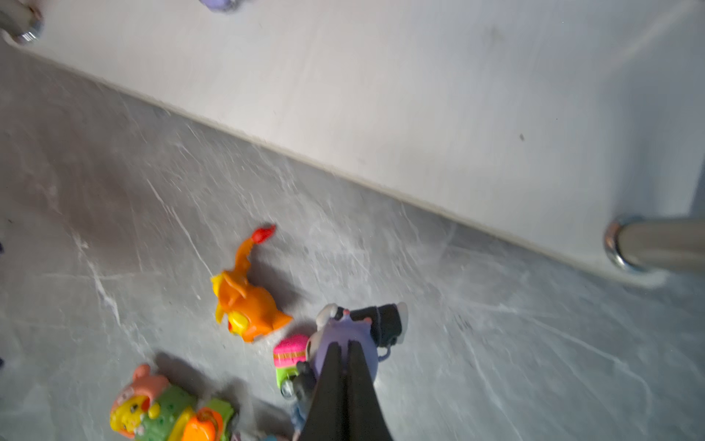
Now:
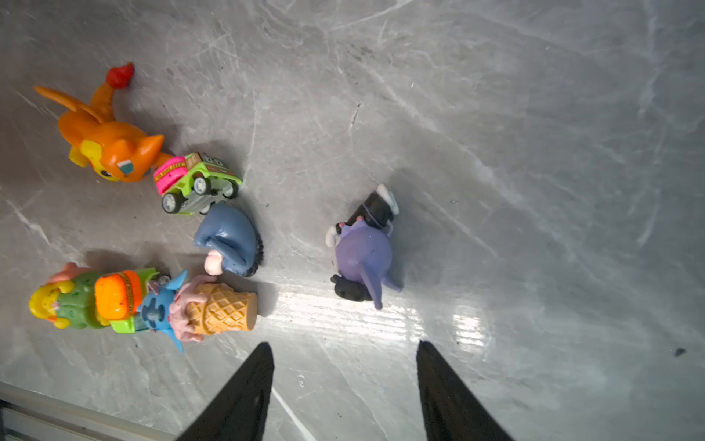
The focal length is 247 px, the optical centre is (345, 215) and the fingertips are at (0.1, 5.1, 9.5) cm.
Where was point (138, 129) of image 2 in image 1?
[269, 297]
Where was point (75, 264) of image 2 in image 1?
[148, 366]
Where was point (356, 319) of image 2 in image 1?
out of view
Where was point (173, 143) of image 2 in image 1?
[288, 308]
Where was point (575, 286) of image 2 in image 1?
out of view
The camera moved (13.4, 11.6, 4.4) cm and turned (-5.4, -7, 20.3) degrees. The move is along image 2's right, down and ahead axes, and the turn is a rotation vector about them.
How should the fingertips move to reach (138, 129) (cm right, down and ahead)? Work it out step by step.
Match in image 1: (269, 297)
Lens distortion: small
Corrected for the turn = (269, 297) rotated by (5.4, 7, -20.3) degrees = (329, 286)
Disparity in x = 329 - 138 = 191 px
Pixels from centre = 329 - 345 = -16 px
Depth = (focal length × move right - pixels from centre × move ahead) / disparity = (247 × 13.4 - (-16) × 4.4) / 191 = (3309.8 - (-70.4)) / 191 = 3380.2 / 191 = 17.7 cm
Right of the camera ≈ -14.8 cm
Down from the camera ≈ -5.7 cm
Offset = (right, down, depth) - fingertips = (-14.8, -5.7, 17.7) - (0.1, 5.1, 9.5) = (-14.9, -10.8, 8.2) cm
Between the fingers? no
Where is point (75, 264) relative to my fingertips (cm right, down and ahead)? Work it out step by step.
Match in image 1: (148, 366)
Lens distortion: small
Corrected for the turn = (148, 366) rotated by (5.4, 7, -20.3) degrees = (253, 373)
Disparity in x = 253 - 75 = 178 px
Pixels from centre = 253 - 345 = -92 px
Depth = (focal length × move right - pixels from centre × move ahead) / disparity = (247 × 13.4 - (-92) × 4.4) / 178 = (3309.8 - (-404.8)) / 178 = 3714.6 / 178 = 20.9 cm
Right of the camera ≈ -22.8 cm
Down from the camera ≈ 3.9 cm
Offset = (right, down, depth) - fingertips = (-22.8, 3.9, 20.9) - (0.1, 5.1, 9.5) = (-22.9, -1.2, 11.4) cm
Between the fingers? no
